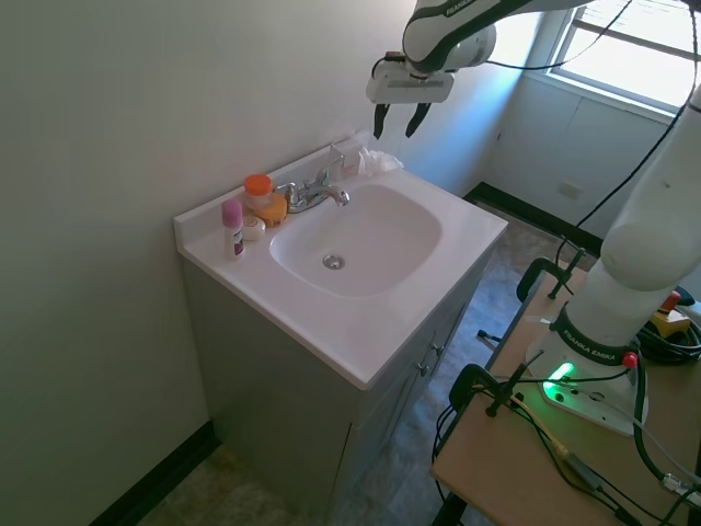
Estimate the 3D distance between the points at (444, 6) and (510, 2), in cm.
11.2
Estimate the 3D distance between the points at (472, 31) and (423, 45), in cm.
8.5
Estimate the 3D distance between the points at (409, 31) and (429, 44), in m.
0.05
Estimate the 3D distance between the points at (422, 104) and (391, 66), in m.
0.14
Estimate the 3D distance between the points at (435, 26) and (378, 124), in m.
0.30
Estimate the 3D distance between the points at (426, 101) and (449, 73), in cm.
7.7
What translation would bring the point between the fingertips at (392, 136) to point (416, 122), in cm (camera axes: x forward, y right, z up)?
-1.9, 5.5, 2.8
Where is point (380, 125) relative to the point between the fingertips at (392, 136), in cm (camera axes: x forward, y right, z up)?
-5.6, -3.3, 0.8
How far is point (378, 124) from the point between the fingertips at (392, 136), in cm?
6.8
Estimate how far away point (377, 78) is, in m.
0.87
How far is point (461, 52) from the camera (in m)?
0.74
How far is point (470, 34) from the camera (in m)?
0.67
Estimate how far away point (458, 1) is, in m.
0.65
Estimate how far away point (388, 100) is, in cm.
91.6
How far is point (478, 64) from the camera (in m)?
0.80
